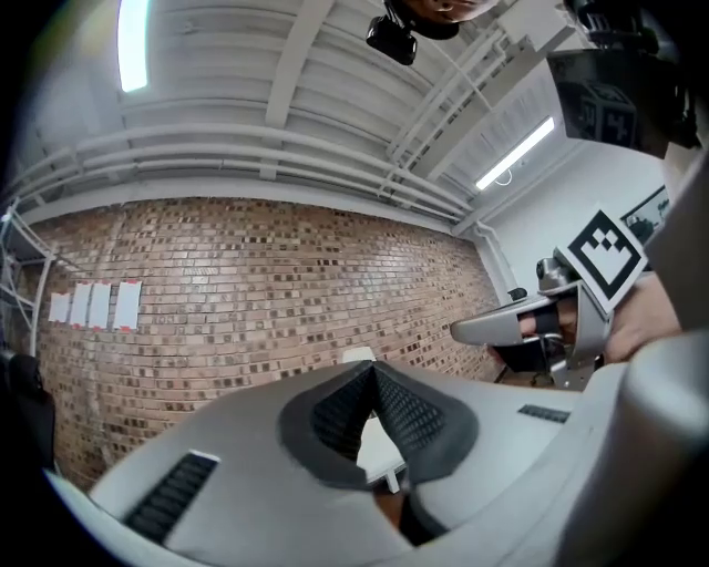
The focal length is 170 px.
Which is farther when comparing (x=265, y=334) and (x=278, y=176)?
(x=278, y=176)

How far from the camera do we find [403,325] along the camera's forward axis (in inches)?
51.66

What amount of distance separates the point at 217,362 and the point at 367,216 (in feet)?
5.461

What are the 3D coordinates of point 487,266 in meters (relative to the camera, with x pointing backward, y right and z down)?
(-2.678, 2.331, -0.235)

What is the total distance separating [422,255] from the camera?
181.2 centimetres

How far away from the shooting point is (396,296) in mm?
1393

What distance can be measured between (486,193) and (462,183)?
46.7 cm

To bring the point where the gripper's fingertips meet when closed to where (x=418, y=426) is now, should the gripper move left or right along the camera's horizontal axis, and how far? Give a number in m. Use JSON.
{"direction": "right", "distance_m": 0.018}

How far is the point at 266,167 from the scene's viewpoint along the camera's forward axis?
1.035 m

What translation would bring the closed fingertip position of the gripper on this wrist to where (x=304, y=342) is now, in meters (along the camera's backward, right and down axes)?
(-0.818, -0.355, 0.328)

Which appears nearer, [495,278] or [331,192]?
[331,192]

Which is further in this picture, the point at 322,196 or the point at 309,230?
the point at 322,196

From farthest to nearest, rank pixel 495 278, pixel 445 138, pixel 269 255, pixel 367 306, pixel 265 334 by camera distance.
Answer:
pixel 495 278
pixel 445 138
pixel 367 306
pixel 269 255
pixel 265 334

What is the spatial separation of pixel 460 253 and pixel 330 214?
202.7 centimetres

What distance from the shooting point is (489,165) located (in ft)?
5.822

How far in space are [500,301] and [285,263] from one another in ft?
11.002

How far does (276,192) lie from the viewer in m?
1.236

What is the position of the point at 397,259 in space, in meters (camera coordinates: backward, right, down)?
(-1.580, 0.333, -0.186)

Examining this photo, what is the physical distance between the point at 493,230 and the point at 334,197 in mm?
2519

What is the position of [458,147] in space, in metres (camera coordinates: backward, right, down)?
(-1.276, 0.955, -1.315)

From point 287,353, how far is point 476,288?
2516 millimetres

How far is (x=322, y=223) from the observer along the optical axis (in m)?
1.340

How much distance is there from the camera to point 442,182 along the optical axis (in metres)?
2.023

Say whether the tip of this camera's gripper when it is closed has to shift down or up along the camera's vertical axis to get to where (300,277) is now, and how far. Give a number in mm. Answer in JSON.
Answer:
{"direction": "up", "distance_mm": 64}

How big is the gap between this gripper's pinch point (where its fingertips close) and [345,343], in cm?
100.7

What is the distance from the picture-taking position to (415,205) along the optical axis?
71.10 inches

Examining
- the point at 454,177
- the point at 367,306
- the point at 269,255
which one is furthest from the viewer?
the point at 454,177
